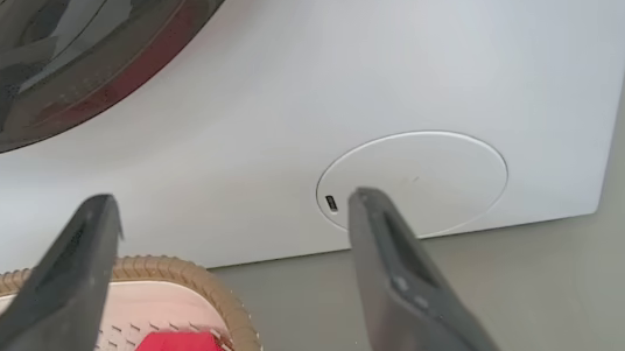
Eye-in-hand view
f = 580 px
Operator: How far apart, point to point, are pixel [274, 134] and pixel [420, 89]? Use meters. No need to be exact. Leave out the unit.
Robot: 0.08
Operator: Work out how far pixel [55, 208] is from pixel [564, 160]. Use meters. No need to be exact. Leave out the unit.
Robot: 0.31
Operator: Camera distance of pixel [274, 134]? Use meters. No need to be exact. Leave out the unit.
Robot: 0.31
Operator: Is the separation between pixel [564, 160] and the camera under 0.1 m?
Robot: No
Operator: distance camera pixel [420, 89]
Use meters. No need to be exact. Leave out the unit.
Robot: 0.30
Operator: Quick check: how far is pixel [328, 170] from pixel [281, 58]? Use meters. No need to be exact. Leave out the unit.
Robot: 0.09
